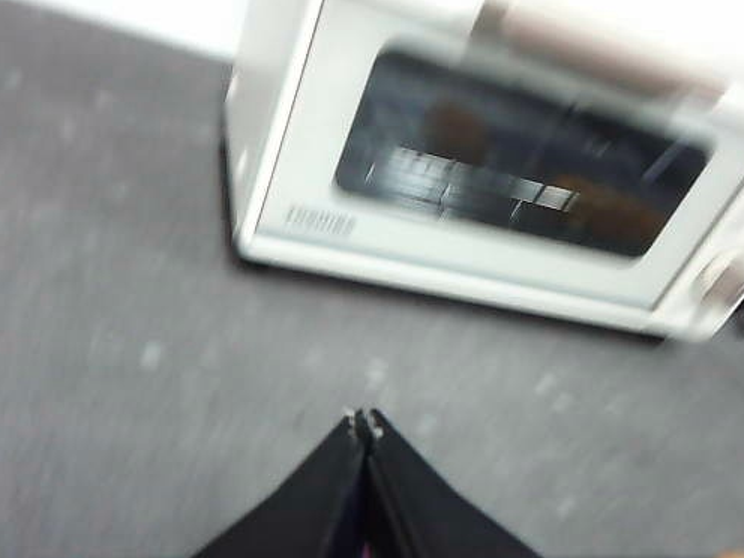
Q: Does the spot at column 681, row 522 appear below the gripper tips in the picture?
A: Yes.
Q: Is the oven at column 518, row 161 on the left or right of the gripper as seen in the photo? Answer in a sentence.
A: Relative to my fingers, the oven at column 518, row 161 is on my right.
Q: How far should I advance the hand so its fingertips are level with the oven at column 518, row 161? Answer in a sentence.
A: The forward offset of the oven at column 518, row 161 from the gripper's fingertips along the tool axis is 11.2 in.
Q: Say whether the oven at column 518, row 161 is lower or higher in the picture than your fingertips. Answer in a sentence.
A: In the picture, the oven at column 518, row 161 appears higher than the fingertips.
